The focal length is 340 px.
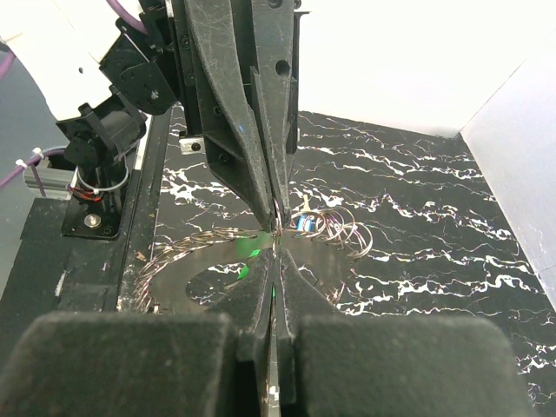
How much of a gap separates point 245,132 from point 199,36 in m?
0.051

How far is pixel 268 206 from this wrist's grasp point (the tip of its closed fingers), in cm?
2.6

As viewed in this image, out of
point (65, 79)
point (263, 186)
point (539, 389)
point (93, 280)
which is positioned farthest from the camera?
point (539, 389)

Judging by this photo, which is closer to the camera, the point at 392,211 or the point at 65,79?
the point at 65,79

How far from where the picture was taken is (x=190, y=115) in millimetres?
211

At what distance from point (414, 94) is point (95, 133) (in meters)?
0.676

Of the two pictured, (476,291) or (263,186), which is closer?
(263,186)

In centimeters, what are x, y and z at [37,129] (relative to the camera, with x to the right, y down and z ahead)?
(-36.9, -12.7, 51.6)

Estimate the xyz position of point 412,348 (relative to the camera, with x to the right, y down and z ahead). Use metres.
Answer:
(0.012, 0.013, 0.031)

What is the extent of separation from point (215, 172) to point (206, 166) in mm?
372

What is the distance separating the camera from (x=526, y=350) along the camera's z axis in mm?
546

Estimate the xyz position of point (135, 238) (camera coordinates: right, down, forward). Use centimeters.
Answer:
(-20.0, 3.7, 47.5)

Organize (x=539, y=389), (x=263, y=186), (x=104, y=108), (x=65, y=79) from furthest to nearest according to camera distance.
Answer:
(x=539, y=389)
(x=104, y=108)
(x=65, y=79)
(x=263, y=186)

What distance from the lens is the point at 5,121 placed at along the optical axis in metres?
0.508

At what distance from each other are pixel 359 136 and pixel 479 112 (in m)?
0.343

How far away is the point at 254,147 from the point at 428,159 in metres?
0.699

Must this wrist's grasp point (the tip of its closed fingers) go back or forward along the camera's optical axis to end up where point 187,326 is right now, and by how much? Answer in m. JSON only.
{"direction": "back", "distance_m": 0.116}

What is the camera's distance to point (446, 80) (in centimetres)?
75.0

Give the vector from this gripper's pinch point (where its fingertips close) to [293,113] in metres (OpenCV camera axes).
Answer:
(0.010, -0.076, 0.047)

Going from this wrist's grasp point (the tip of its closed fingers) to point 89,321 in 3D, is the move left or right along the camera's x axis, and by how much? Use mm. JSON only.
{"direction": "left", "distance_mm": 17}

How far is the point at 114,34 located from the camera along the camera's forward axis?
26.7 centimetres

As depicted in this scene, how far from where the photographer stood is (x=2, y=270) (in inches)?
15.51

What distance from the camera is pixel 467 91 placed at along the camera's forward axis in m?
0.781

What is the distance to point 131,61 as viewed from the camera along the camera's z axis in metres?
0.276

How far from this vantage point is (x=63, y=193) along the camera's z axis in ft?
1.535

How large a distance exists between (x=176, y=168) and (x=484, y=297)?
56.4 cm

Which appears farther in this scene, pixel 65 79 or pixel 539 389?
pixel 539 389
